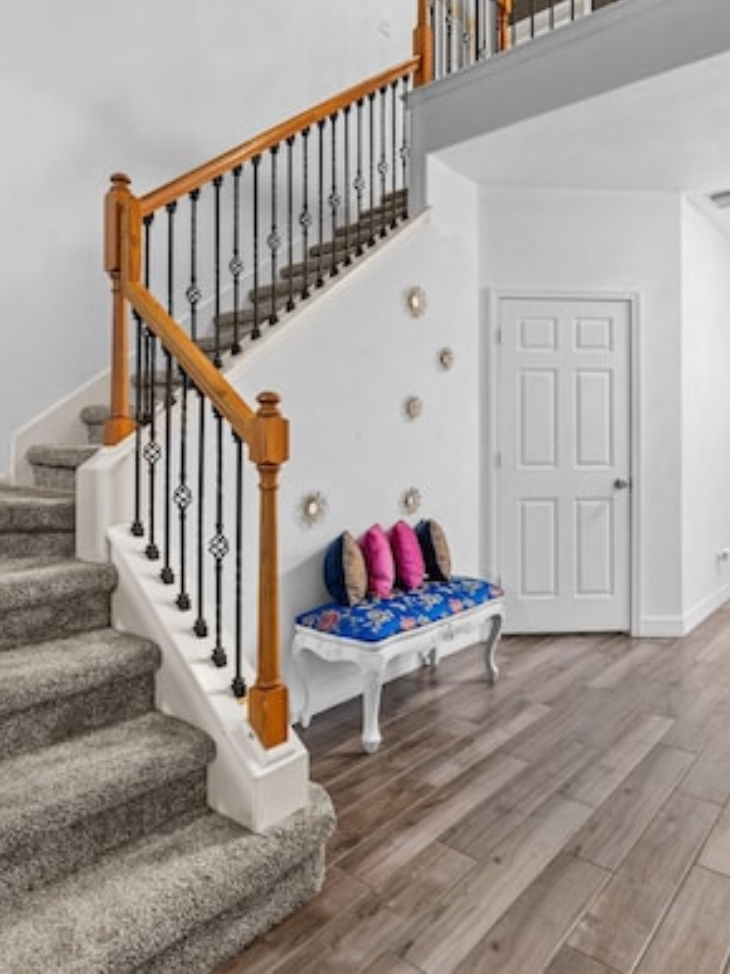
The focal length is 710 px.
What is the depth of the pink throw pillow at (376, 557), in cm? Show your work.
Edge pixels: (373, 524), (384, 598)
Actual size ≈ 34.0 cm
Apparent size = √((384 - 373)² + (598 - 524)²) = 75 px
Distance from the camera = focal length · actual size / apparent size = 710 · 34.0 / 75 = 321.9 cm
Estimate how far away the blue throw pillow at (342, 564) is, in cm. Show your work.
Edge pixels: (344, 531), (354, 604)
Actual size ≈ 32.6 cm
Apparent size = √((354 - 344)² + (604 - 531)²) = 74 px
Distance from the camera = focal length · actual size / apparent size = 710 · 32.6 / 74 = 312.8 cm
